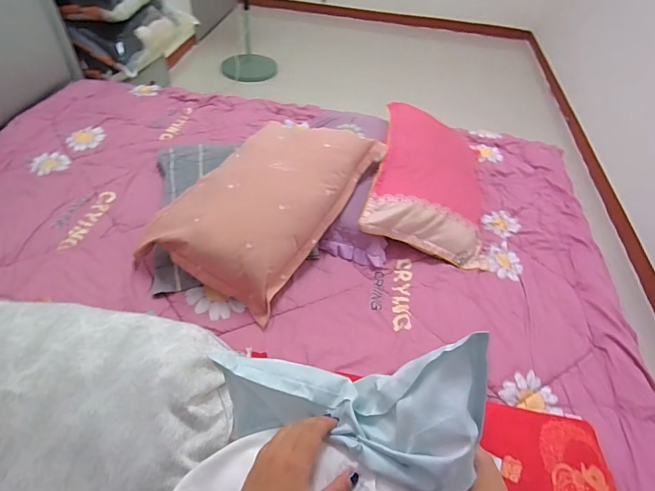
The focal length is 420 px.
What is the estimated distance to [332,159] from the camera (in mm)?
1128

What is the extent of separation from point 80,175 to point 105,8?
802 mm

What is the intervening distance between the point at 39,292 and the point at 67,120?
83.8 centimetres

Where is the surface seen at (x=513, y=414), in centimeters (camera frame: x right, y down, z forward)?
(38.1, 34.6, 85.1)

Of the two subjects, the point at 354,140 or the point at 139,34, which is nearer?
the point at 354,140

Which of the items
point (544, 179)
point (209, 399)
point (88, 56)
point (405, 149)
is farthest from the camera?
point (88, 56)

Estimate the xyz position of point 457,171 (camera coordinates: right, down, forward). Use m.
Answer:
(0.388, -0.220, 1.239)

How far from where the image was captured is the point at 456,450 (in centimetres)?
36.9

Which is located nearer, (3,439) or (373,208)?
(3,439)

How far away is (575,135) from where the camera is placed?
2447 millimetres

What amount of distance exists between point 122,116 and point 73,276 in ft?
2.633

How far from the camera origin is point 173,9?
2.127 metres

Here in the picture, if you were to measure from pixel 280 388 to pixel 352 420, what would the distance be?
0.309 feet

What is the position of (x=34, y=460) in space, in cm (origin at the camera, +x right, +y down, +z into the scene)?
(-40.1, 29.5, 57.0)

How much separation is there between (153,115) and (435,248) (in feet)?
3.908

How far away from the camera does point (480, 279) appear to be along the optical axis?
115.6 cm

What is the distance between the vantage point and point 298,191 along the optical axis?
1.071m

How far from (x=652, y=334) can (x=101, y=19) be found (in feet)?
8.408

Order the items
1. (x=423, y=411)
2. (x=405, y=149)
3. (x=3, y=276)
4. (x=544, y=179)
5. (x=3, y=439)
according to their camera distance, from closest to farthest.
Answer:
(x=423, y=411)
(x=3, y=439)
(x=3, y=276)
(x=405, y=149)
(x=544, y=179)

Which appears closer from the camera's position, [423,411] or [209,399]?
[423,411]

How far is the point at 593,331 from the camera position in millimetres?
1028

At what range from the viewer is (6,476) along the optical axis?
0.559 metres

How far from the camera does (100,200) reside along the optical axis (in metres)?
1.280
